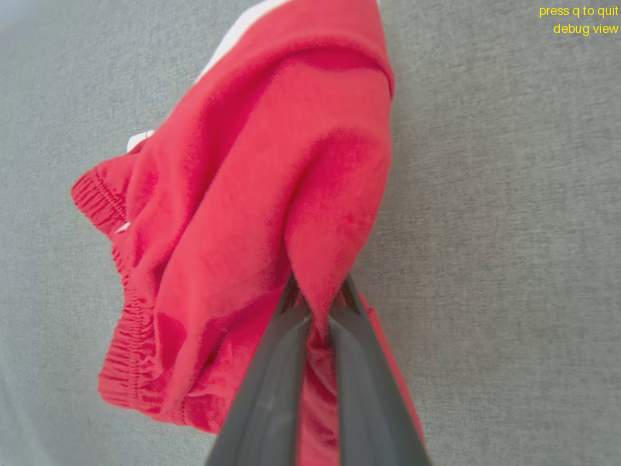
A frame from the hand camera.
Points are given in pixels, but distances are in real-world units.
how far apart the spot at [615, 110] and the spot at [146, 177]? ~174mm
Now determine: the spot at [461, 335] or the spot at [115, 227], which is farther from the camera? the spot at [115, 227]
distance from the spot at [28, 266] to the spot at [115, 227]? ~163mm
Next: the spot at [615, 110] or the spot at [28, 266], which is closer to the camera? the spot at [615, 110]
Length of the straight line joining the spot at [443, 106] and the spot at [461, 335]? ~94mm
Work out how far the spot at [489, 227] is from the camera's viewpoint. ~120mm
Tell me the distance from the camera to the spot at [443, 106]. ~126mm
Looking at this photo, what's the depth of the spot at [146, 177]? ~124mm
